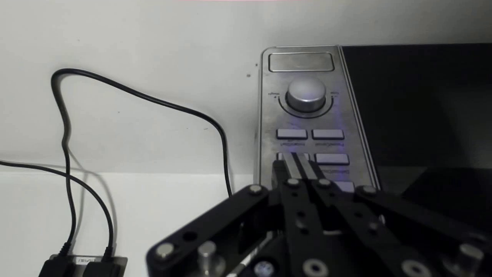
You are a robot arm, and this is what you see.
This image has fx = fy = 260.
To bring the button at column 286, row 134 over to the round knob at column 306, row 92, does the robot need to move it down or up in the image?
up

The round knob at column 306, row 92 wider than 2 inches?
no

